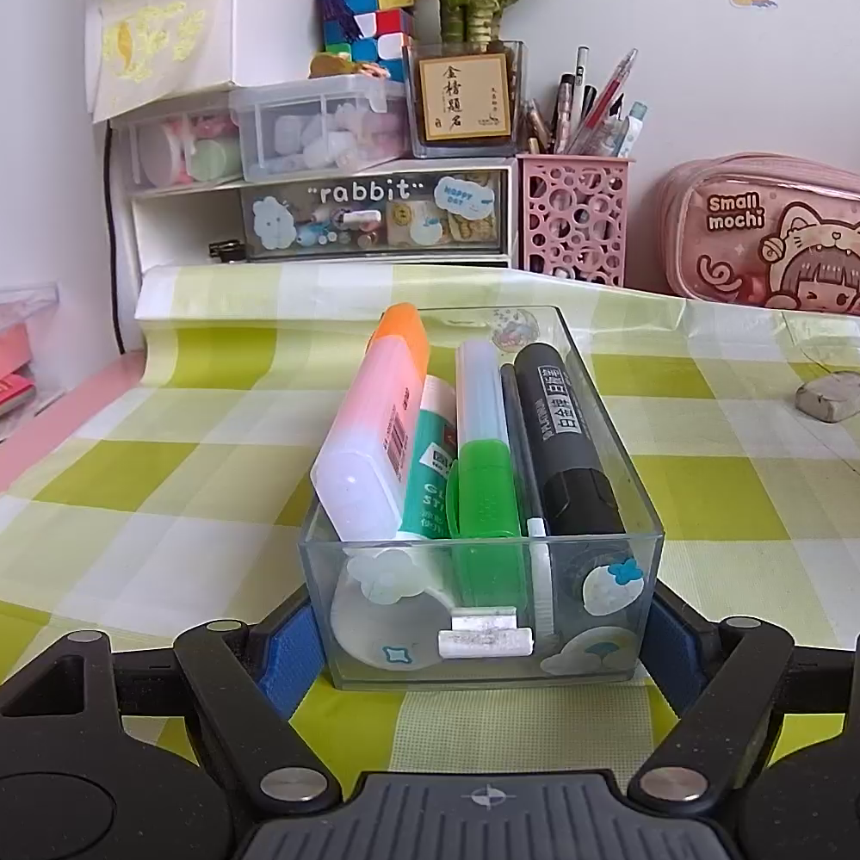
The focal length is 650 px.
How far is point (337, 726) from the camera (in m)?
0.129
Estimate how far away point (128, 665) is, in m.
0.086
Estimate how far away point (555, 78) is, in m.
0.405
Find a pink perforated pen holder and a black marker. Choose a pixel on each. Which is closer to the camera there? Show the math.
Pink perforated pen holder: at (572, 196), depth ≈ 38.6 cm
Black marker: at (577, 496), depth ≈ 14.0 cm
Comparison: 14.0 < 38.6
Answer: black marker
